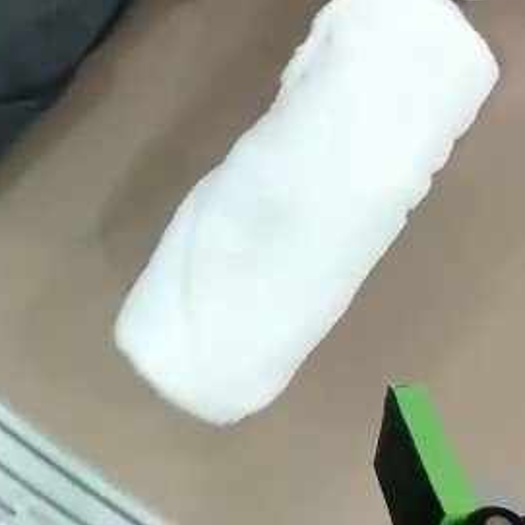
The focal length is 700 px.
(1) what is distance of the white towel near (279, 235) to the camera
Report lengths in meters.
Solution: approximately 0.282 meters
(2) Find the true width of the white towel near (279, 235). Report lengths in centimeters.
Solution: approximately 7.8 centimeters
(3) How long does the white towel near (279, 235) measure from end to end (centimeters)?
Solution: approximately 20.4 centimeters
